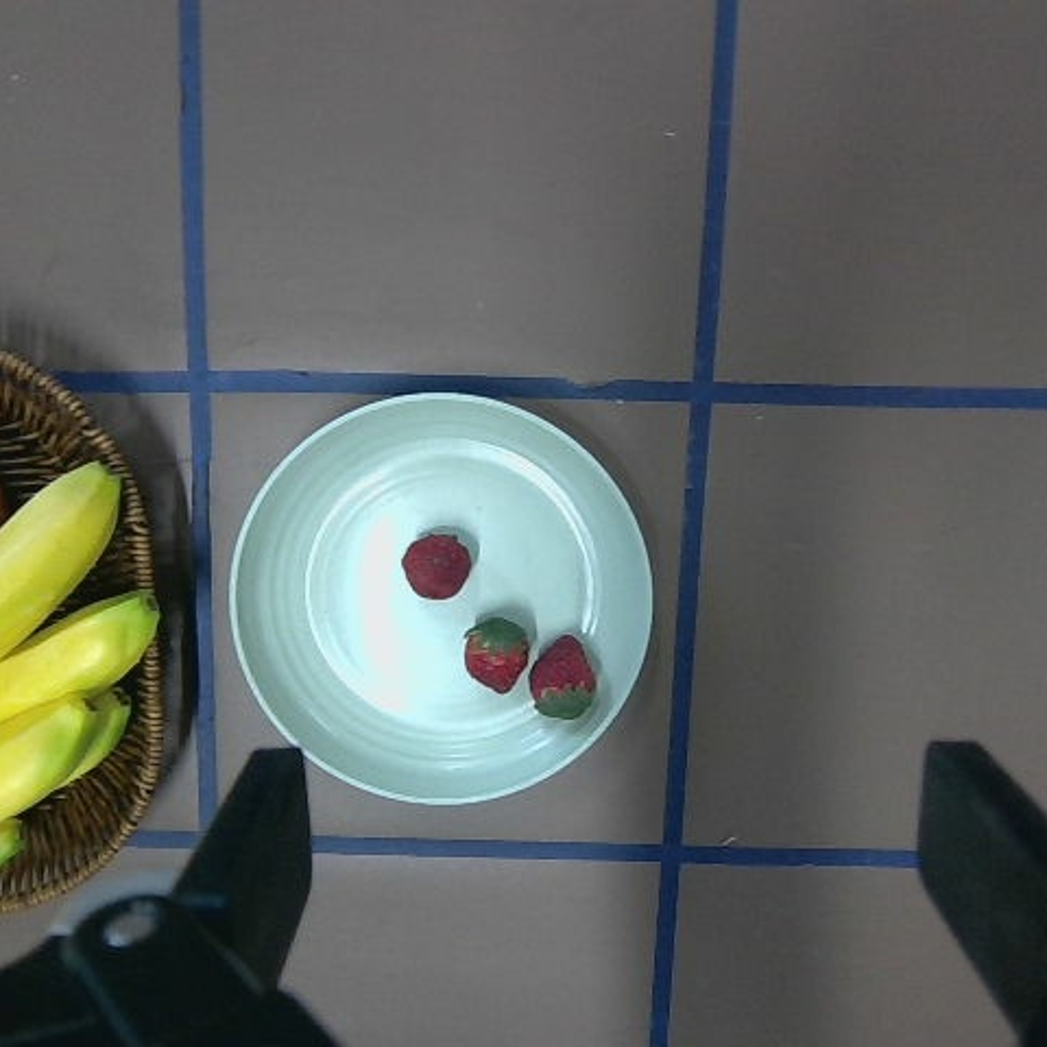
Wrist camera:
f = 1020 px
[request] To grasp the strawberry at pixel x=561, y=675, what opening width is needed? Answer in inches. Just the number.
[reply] 1.2
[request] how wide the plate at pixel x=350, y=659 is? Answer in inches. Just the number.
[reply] 7.7
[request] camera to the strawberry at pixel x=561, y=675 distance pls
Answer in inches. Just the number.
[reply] 18.6
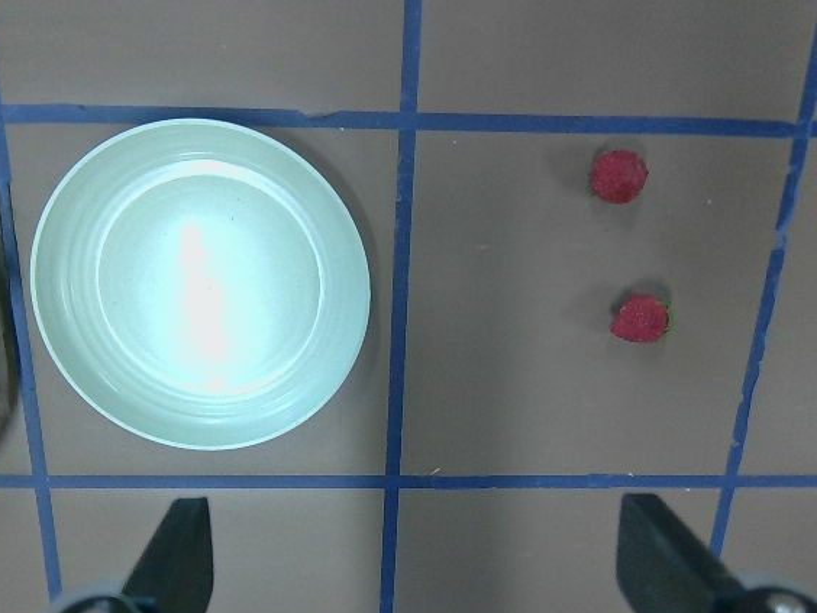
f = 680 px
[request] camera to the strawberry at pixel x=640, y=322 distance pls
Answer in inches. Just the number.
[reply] 16.1
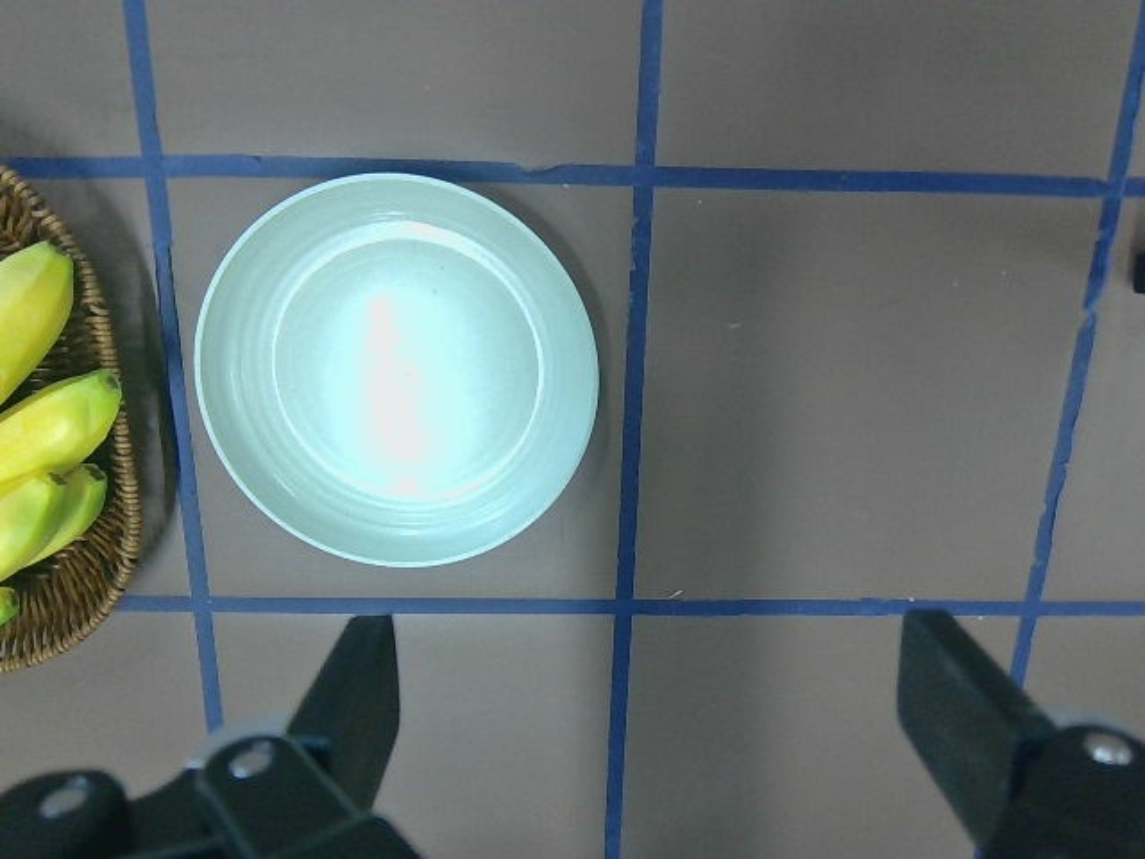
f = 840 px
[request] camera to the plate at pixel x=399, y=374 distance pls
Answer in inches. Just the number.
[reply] 16.8
